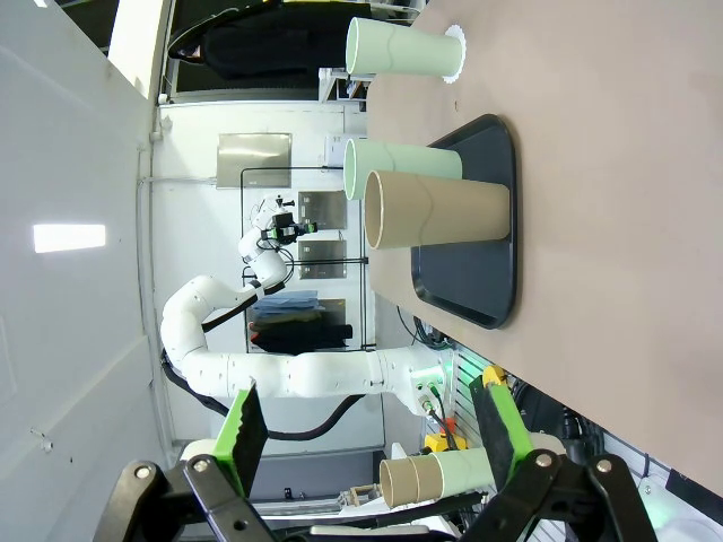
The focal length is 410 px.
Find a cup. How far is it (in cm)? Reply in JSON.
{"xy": [412, 209], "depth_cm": 40.2}
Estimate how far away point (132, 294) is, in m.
3.613
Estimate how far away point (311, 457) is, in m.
5.017
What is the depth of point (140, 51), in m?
3.581
